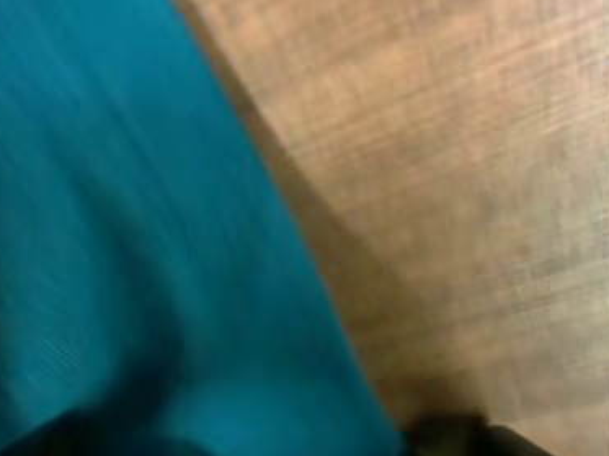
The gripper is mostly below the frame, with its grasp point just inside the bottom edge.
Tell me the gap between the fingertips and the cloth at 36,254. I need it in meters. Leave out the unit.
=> 0.055
